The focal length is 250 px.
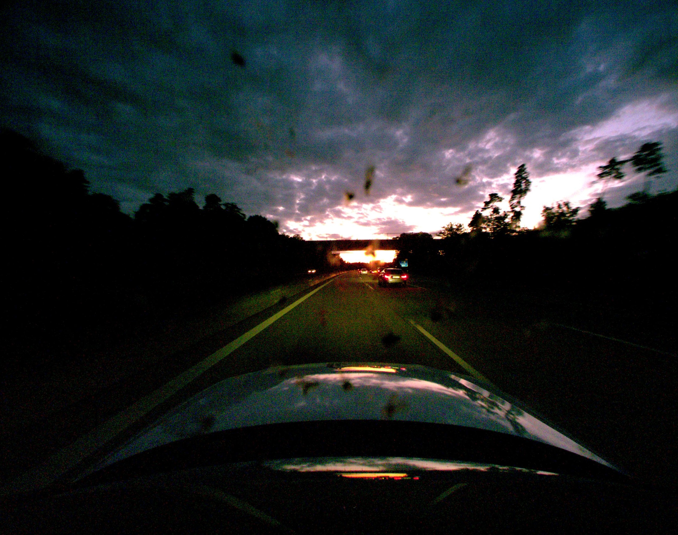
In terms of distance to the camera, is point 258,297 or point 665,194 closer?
point 258,297

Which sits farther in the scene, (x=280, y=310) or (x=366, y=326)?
(x=280, y=310)

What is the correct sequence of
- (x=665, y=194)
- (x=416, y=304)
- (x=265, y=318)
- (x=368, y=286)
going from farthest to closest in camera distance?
1. (x=665, y=194)
2. (x=368, y=286)
3. (x=416, y=304)
4. (x=265, y=318)

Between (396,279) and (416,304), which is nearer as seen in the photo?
(416,304)

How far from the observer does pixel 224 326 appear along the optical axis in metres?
6.37

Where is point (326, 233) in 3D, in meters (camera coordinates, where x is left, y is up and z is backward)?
(3.05, 5.53, -44.14)

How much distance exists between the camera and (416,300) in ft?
36.8

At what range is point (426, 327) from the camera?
6.29m

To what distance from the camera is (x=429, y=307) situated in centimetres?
941

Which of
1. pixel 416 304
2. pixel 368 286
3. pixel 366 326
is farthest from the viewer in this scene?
pixel 368 286

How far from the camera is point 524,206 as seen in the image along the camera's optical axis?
7839 centimetres

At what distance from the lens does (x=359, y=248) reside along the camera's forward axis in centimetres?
4543

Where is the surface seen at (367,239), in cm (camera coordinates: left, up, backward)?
(-414, 450, -4376)

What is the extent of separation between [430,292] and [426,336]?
9691mm

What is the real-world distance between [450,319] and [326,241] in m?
37.9

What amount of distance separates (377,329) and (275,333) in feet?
7.84

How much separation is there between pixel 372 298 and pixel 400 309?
3.33m

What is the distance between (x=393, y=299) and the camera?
1155 cm

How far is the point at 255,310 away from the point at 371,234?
3677cm

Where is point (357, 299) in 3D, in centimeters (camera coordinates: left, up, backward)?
(-63, -154, -1169)

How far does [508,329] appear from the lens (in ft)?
19.5

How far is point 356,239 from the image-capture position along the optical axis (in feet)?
144

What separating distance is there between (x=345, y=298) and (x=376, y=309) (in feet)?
11.1
